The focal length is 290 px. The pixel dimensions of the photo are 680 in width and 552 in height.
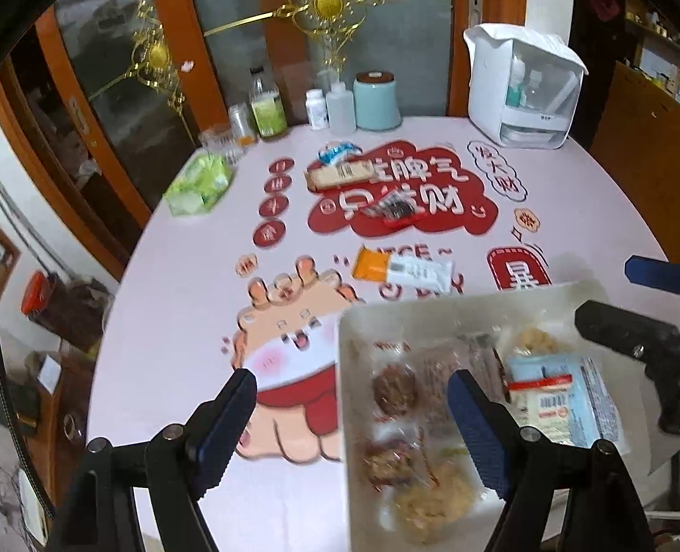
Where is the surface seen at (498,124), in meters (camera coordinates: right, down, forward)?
(0.341, -0.340, 0.512)

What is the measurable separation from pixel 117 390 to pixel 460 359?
46.8 cm

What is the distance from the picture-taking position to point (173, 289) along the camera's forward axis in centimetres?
41.8

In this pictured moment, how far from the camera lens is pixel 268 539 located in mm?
207

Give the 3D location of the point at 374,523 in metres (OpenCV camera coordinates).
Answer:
(0.032, 0.239, 0.207)

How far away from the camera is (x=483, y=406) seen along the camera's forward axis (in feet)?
0.26

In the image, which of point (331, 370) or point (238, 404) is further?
point (331, 370)

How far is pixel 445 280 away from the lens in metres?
0.35

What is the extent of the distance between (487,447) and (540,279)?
380 millimetres

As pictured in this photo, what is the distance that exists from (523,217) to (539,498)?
493 mm

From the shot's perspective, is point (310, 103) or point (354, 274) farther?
point (310, 103)

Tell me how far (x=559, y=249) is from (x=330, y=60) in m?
0.65

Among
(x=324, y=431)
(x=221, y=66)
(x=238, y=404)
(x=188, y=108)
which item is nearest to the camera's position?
(x=238, y=404)

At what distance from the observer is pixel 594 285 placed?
0.24m

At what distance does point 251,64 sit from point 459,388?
78.5 cm

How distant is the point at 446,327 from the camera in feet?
0.96

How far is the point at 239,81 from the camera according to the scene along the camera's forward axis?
0.60 meters

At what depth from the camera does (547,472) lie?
0.158 feet

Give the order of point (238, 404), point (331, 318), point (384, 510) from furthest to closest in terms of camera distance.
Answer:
point (331, 318), point (384, 510), point (238, 404)

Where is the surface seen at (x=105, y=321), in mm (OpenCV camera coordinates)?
(-1215, 208, 1139)

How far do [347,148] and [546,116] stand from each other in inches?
18.36

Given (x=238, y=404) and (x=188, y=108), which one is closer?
(x=238, y=404)

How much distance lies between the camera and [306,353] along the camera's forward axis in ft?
1.09
